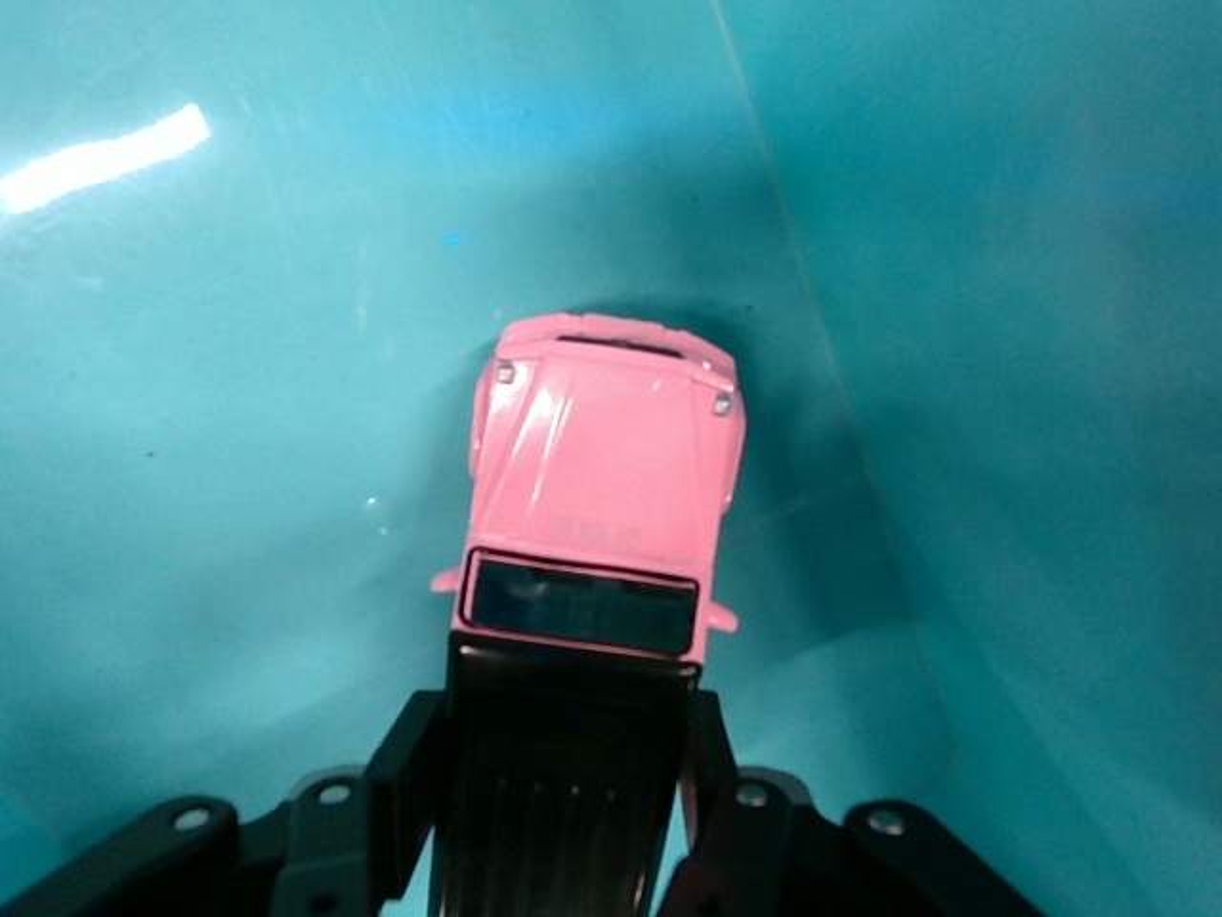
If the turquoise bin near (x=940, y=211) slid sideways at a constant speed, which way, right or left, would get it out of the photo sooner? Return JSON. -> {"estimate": "right"}
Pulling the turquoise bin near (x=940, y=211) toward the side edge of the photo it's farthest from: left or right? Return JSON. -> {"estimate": "left"}
